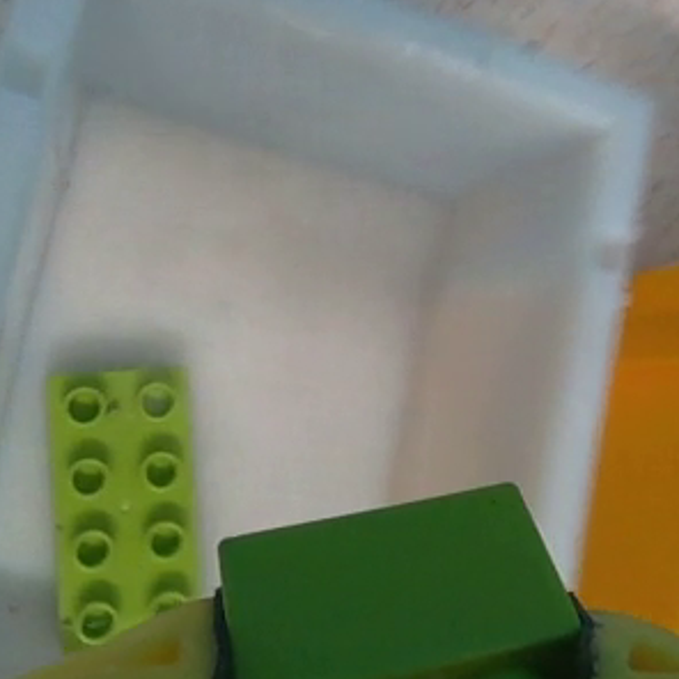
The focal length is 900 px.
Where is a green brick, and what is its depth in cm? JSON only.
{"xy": [391, 645], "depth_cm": 7.9}
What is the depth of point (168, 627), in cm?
8.3
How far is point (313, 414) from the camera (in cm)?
23.2
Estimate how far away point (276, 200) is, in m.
0.232
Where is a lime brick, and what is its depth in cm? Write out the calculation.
Pixel: (122, 503)
Edges: (52, 510), (197, 503)
Span in pixels = sqrt((197 - 52)**2 + (510 - 503)**2) = 145 px
Actual span ~ 3.2 cm
Distance from the camera = focal length * actual span / span in pixels = 900 * 3.2 / 145 = 19.9 cm
